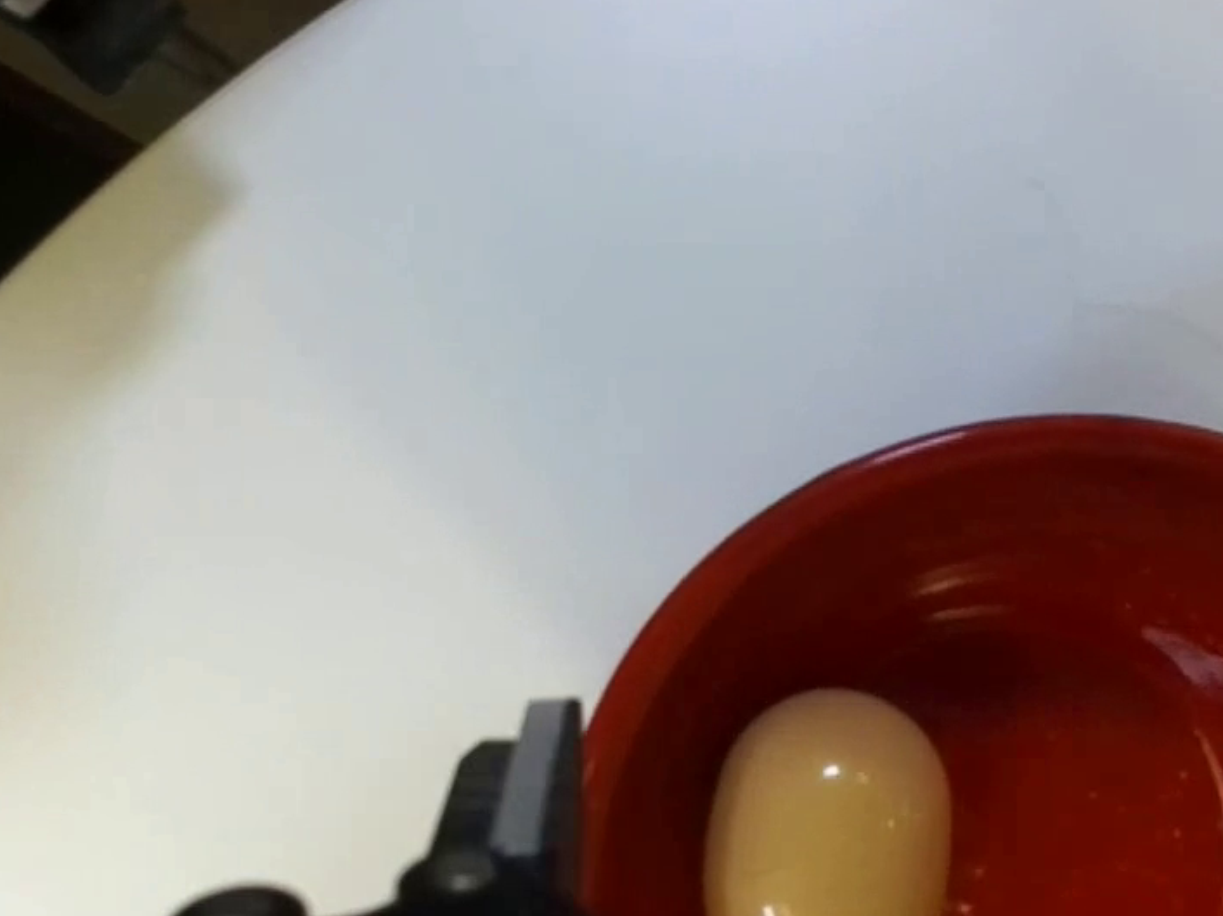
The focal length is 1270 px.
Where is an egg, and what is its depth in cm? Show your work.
Position in the image: (825, 856)
Opposite edges: (706, 847), (947, 871)
Size in pixels = √((947 - 706)² + (871 - 847)²) = 242 px
Actual size ≈ 4.8 cm
Depth = focal length × actual size / size in pixels = 1270 × 4.8 / 242 = 25.2 cm
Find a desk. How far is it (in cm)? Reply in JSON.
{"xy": [201, 554], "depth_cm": 27.6}
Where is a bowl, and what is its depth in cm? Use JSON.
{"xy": [1083, 812], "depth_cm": 26.3}
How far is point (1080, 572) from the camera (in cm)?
24.3
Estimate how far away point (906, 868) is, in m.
0.244
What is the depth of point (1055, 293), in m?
0.257
